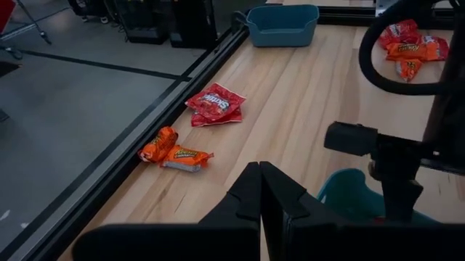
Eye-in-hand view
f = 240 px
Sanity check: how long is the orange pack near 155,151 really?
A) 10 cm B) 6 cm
B
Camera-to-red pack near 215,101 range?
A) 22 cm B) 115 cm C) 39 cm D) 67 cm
C
